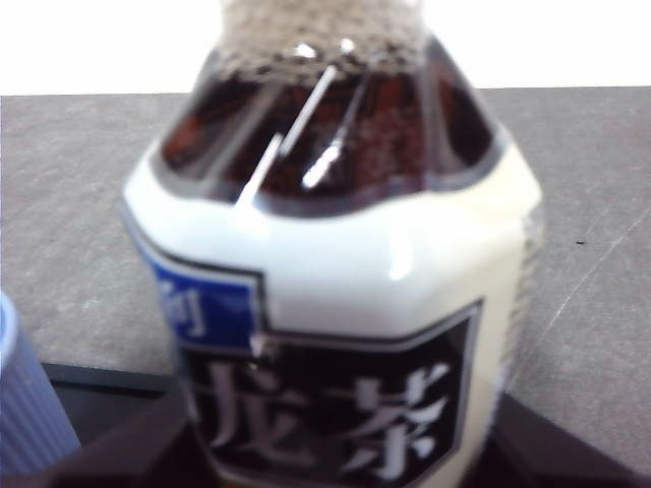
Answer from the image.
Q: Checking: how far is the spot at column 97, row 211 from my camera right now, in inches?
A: 15.1 in
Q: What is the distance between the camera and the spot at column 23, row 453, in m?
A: 0.127 m
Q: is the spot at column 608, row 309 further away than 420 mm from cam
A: nope
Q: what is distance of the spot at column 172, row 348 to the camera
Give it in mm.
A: 248 mm
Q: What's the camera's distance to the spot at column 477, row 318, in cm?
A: 15.9 cm
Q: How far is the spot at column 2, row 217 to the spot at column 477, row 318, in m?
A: 0.400 m
